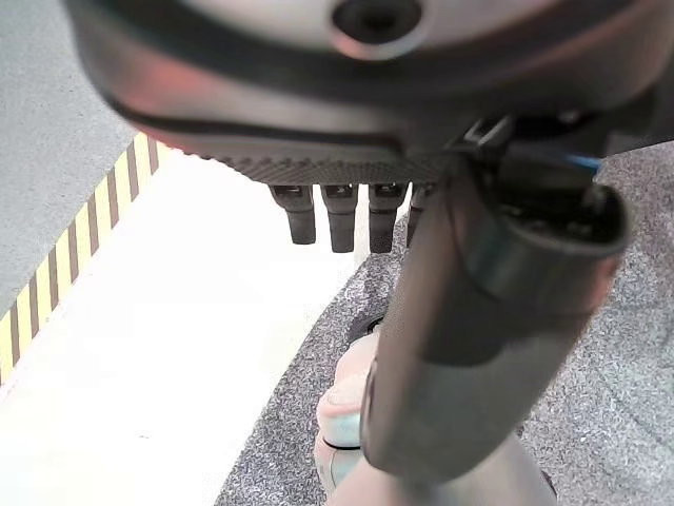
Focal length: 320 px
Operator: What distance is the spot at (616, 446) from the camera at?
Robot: 470 millimeters
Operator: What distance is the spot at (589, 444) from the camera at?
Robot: 475 millimeters
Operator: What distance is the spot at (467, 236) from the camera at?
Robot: 64 millimeters
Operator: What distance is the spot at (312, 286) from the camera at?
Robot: 532 millimeters
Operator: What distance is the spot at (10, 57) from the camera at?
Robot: 621 millimeters
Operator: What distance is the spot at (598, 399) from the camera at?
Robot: 481 millimeters
